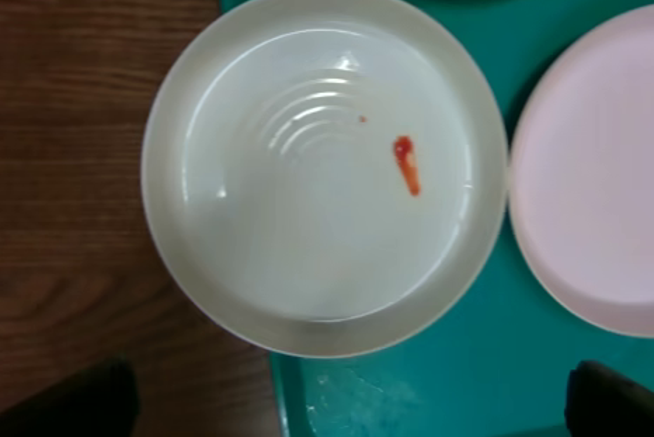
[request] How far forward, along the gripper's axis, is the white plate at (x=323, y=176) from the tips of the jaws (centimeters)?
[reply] Moving straight along its axis, the tool tip reaches the level of the white plate at (x=323, y=176) after 16.0 centimeters.
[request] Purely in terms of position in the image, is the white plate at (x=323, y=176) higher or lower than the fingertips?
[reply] The white plate at (x=323, y=176) is higher in the image.
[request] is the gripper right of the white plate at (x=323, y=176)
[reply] Yes
